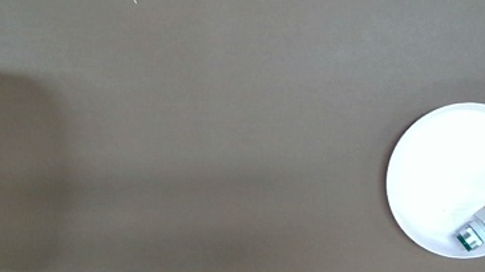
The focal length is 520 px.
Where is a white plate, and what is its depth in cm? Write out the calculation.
Pixel: (465, 155)
Endpoints: (466, 104), (466, 258)
Apparent size = 258 − 104 = 154 px
Real size ≈ 18.3 cm
Depth = focal length × real size / apparent size = 520 × 18.3 / 154 = 61.8 cm
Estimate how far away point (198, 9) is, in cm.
60.9
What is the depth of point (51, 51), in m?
0.626
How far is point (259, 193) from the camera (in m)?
0.633
